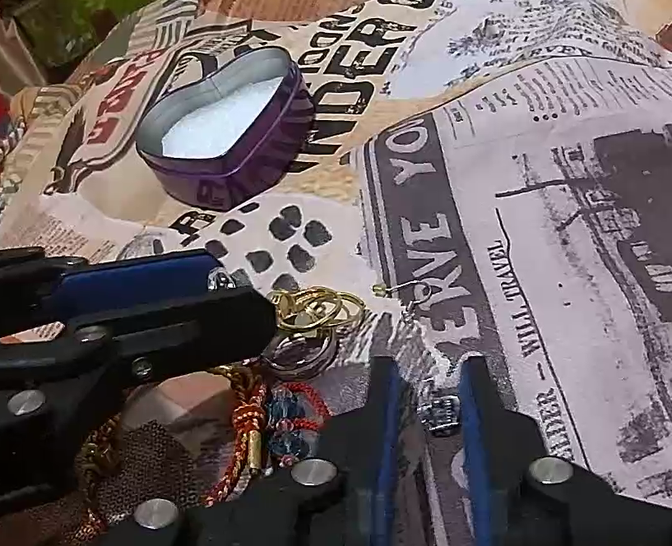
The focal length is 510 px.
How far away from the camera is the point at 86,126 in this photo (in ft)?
1.168

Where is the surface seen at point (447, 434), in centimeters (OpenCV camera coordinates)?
(2.5, 3.8, 11.3)

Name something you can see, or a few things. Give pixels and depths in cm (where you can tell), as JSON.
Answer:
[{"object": "red cord", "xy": [249, 417]}, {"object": "small silver charm", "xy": [443, 415], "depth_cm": 11.7}]

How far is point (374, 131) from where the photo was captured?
248 mm

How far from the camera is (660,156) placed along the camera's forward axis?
0.161m

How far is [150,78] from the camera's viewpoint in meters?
0.351

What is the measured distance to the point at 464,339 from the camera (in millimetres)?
130

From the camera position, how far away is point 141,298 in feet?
0.473

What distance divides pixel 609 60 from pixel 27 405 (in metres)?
0.250

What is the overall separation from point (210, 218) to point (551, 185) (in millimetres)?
167

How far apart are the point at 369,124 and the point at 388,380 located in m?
0.177

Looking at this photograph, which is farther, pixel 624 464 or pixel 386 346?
pixel 386 346

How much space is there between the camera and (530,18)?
0.869 feet

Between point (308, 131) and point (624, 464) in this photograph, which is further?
point (308, 131)

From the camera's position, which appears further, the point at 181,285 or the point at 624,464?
the point at 181,285

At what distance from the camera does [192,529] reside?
72 millimetres

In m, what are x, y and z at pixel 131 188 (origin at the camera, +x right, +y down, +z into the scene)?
(-0.129, -0.050, 0.297)
